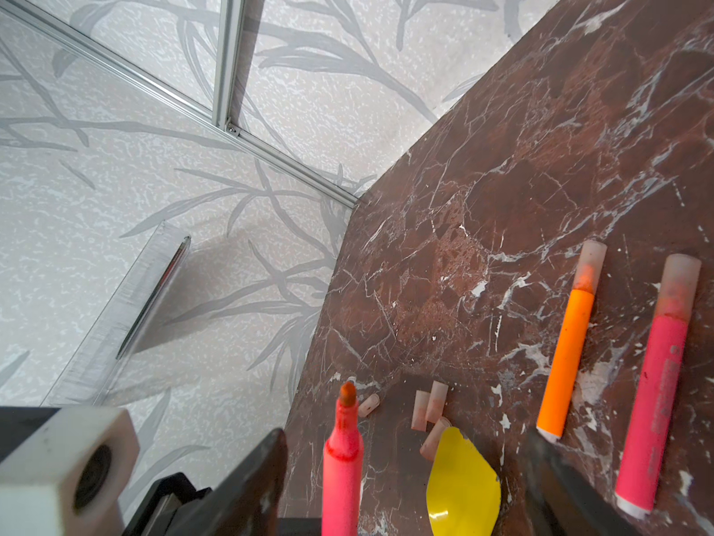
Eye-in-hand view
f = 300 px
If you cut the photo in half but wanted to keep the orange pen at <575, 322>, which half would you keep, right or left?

right

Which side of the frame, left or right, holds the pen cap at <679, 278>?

right

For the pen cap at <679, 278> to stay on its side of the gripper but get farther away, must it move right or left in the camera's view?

right

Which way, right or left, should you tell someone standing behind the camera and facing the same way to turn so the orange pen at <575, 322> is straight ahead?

right

